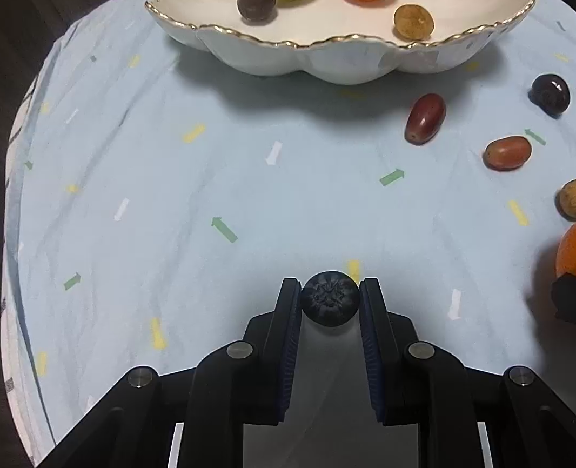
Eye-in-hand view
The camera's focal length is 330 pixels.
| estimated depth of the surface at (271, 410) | 7 cm. |
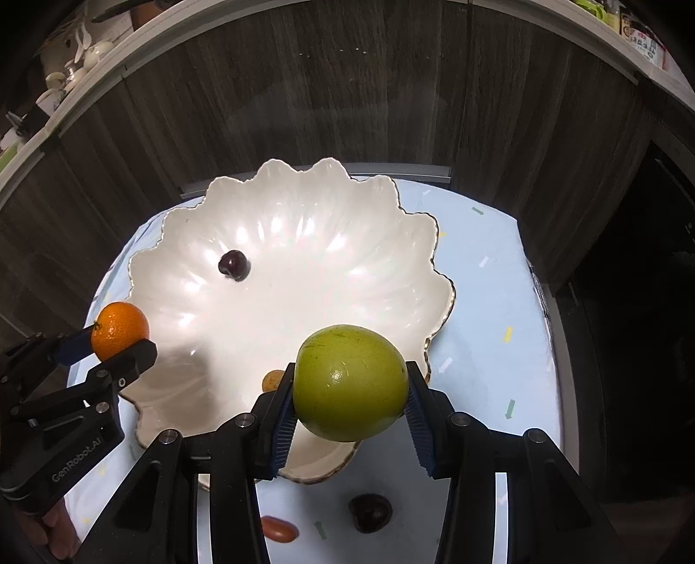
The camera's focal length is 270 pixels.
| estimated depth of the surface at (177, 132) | 37 cm. |
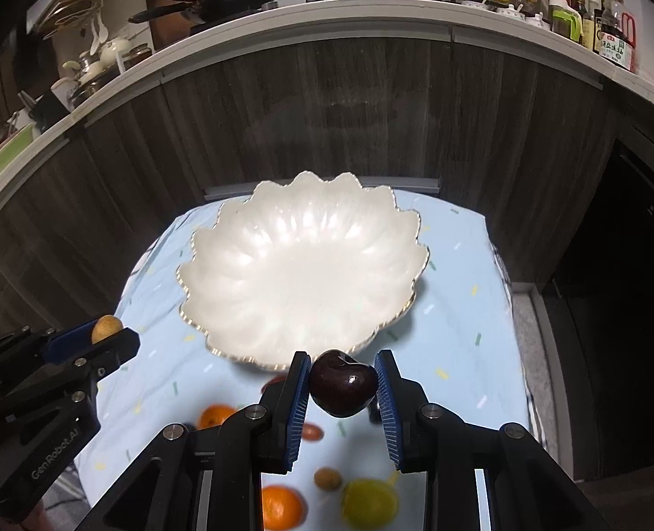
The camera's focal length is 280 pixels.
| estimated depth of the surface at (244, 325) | 31 cm. |
